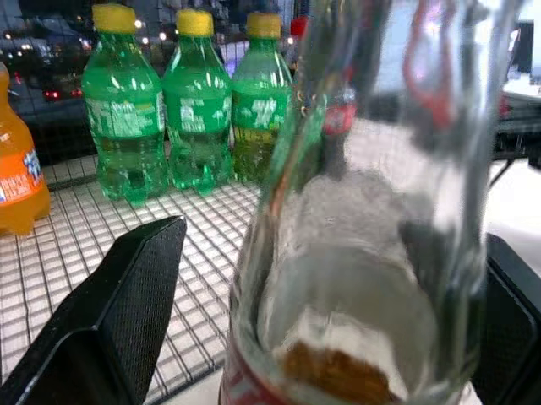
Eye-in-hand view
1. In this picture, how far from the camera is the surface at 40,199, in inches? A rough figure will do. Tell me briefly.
I'd estimate 11in.
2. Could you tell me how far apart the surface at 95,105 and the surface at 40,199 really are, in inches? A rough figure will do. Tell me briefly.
Roughly 4in.
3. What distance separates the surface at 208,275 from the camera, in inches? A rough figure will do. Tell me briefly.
Depth: 9in.
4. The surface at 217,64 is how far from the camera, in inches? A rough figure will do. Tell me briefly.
The camera is 12in from the surface at 217,64.
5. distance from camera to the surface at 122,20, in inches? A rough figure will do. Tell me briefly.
10in, roughly.
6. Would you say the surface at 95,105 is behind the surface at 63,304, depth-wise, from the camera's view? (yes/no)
Yes
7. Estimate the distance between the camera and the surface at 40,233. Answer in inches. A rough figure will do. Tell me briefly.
About 11in from the camera.
